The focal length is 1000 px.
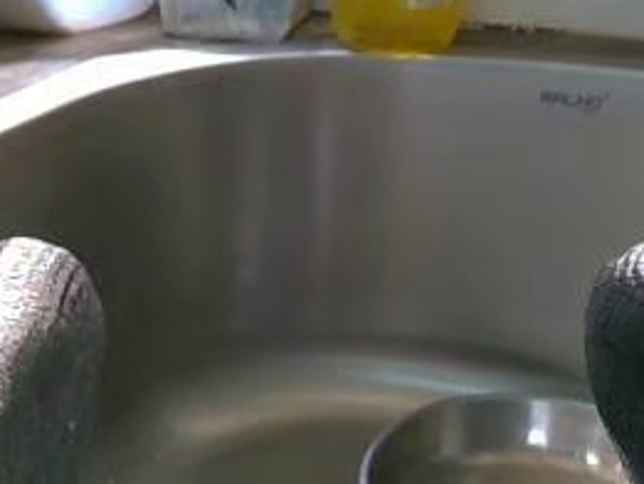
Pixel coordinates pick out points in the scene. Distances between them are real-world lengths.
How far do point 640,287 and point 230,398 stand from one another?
458 mm

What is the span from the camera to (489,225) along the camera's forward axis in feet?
1.765

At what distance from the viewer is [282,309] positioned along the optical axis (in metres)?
0.553

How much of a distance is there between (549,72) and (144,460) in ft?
0.908

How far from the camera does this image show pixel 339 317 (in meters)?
0.562

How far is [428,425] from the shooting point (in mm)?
515

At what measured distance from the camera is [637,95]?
492 millimetres

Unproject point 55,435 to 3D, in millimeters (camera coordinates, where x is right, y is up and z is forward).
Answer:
(-22, -16, 81)

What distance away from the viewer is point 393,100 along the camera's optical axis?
523mm

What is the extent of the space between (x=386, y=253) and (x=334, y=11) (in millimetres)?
133

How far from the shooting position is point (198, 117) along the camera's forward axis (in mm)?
499

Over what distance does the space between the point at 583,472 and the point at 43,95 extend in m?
0.314

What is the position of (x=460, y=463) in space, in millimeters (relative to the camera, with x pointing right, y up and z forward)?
(67, -109, 509)

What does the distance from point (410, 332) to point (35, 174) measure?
23.7 cm

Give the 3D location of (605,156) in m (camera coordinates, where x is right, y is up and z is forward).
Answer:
(0.139, 0.043, 0.505)

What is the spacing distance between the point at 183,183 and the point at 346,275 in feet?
0.359

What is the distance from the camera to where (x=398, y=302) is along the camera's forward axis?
1.843 feet

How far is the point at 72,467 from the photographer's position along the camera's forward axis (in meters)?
0.088
